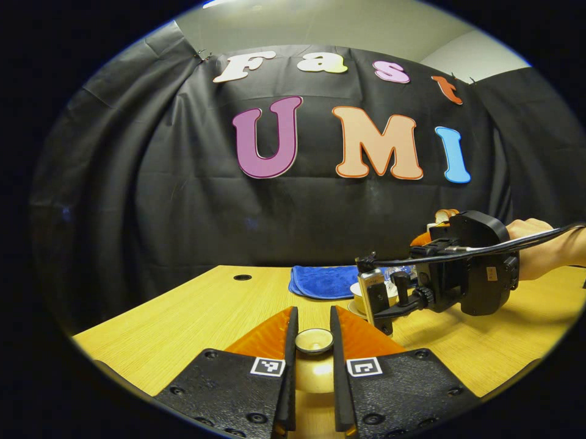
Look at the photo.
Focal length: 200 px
What's the distance from my viewpoint to the spot at 240,114? 64.2cm
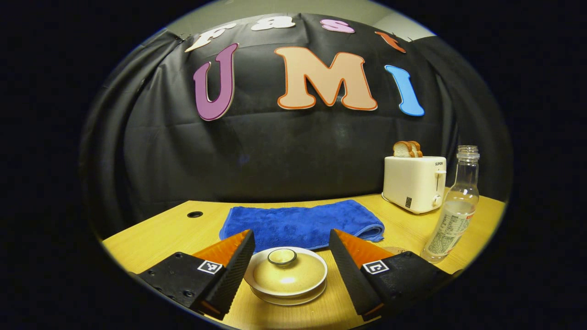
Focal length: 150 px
What's the distance from my viewpoint to the spot at 297,269? 10.8cm
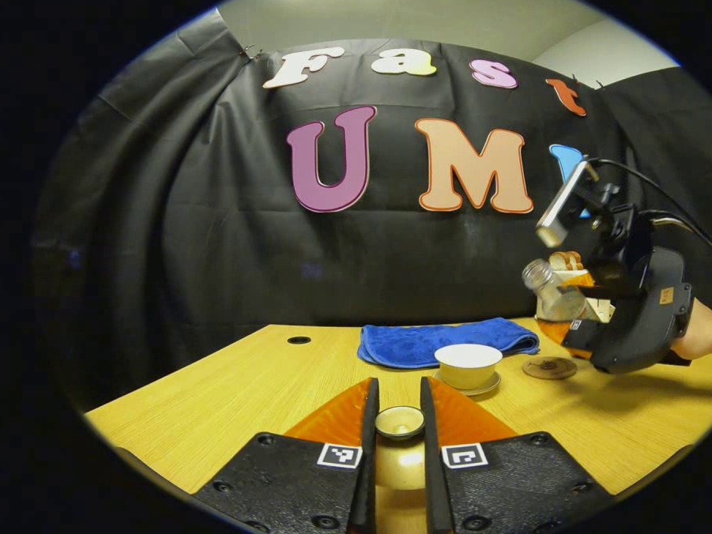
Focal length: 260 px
What's the distance from my viewpoint to the spot at 288,239? 67.3cm
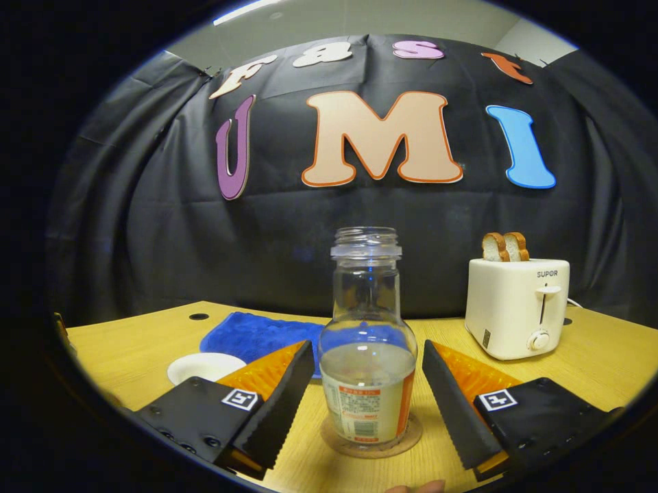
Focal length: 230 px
What's the distance from my viewpoint to the spot at 363,157? 45.8cm
